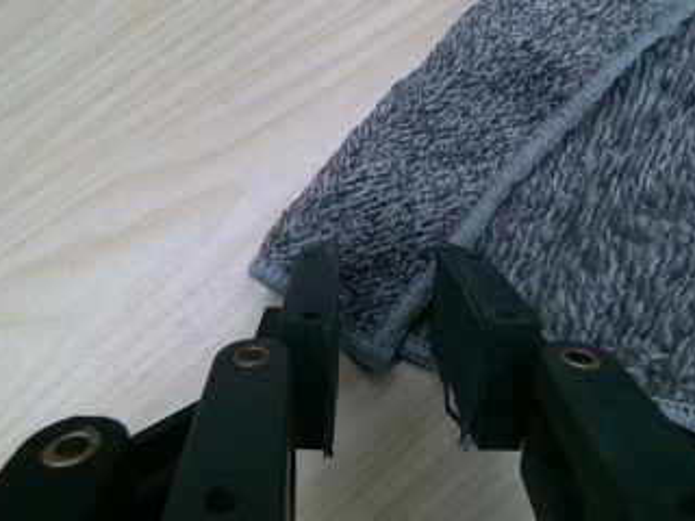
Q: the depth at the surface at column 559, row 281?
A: 108 mm
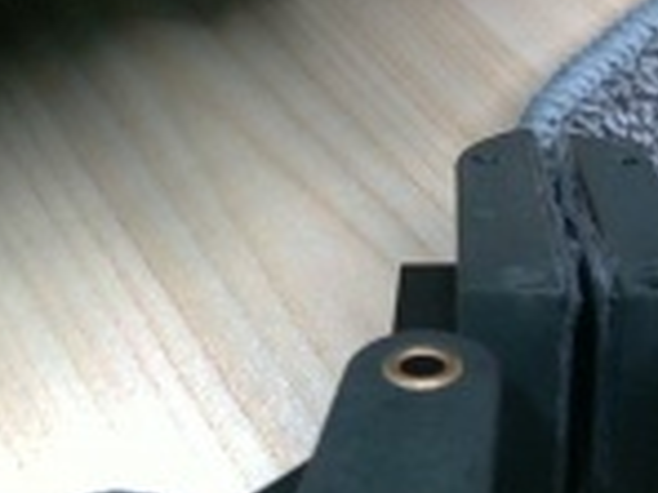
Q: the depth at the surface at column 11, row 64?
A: 146 mm
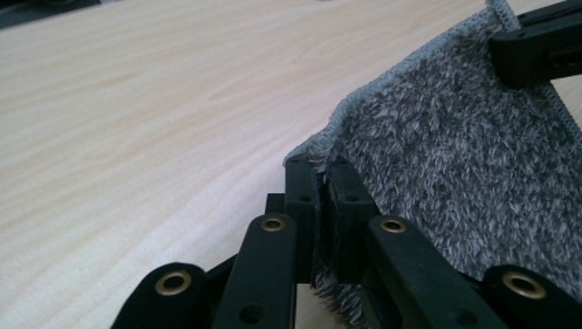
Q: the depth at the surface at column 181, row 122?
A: 197 mm
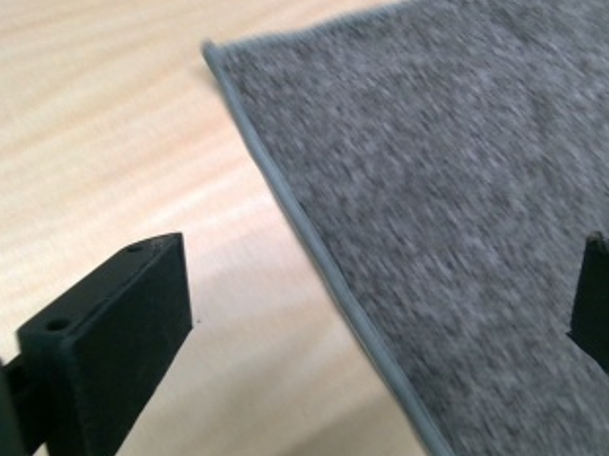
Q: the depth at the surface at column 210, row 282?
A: 137 mm
